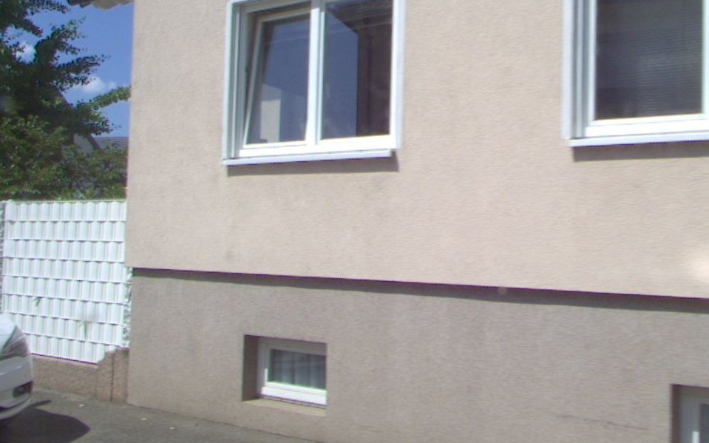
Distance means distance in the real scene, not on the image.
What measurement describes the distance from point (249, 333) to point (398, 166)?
1.97 m

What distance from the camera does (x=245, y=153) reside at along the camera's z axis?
6.48 meters

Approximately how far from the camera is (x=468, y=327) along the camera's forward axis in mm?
4969

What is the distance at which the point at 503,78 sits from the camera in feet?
15.9

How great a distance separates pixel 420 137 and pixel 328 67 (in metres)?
1.16

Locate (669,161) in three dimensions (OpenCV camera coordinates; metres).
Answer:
(1.88, -0.34, 4.14)

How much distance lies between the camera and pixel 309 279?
591cm

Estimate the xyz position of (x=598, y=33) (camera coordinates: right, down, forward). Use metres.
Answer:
(1.59, -1.18, 4.55)

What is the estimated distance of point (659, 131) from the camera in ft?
14.0

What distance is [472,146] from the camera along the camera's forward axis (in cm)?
498

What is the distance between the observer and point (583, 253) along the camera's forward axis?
14.6 feet

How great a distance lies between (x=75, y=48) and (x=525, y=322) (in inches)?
592

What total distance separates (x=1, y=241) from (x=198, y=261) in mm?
3578

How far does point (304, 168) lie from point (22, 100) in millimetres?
12287

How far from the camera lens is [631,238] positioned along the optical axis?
14.0 ft

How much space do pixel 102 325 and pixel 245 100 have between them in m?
2.88

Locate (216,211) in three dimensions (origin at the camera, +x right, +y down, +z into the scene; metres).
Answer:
(-1.17, -0.08, 6.53)

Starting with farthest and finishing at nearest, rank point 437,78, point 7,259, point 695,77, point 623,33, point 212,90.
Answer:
point 7,259
point 212,90
point 437,78
point 623,33
point 695,77

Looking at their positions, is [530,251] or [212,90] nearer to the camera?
[530,251]

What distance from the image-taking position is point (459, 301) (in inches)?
199

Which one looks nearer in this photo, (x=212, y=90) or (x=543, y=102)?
(x=543, y=102)

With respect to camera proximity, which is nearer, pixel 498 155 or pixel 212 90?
pixel 498 155

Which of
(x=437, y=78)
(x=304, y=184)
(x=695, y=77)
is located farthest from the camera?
(x=304, y=184)
